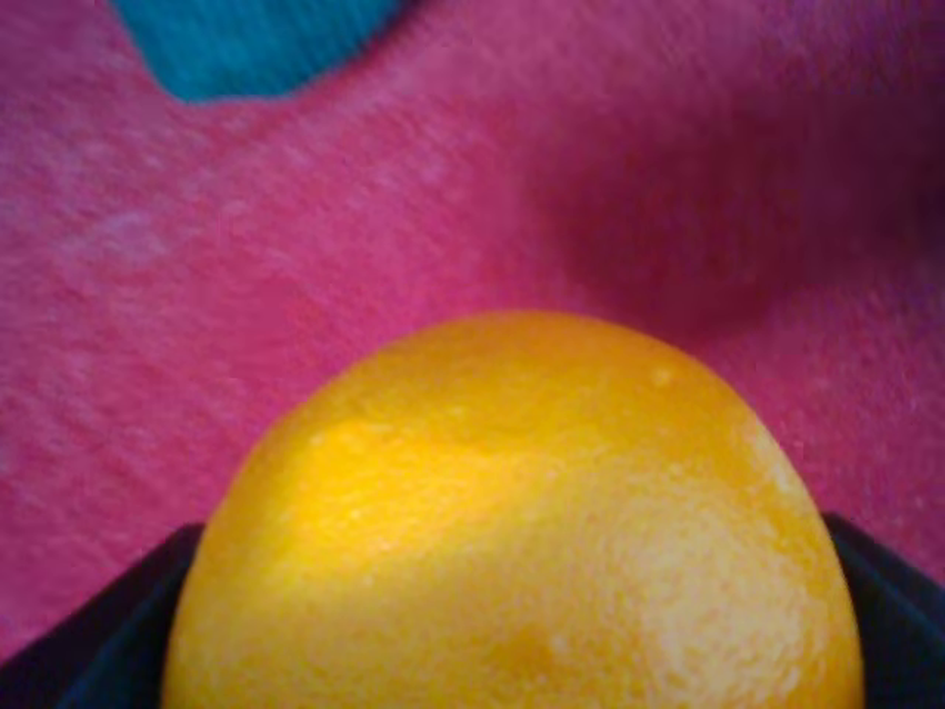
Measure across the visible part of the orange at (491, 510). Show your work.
True span ~ 6.3 cm
Endpoints: (217, 510), (817, 510)
Span in the image = 817 - 217 = 600 px
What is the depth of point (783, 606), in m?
0.079
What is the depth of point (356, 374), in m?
0.097
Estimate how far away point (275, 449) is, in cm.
9.3
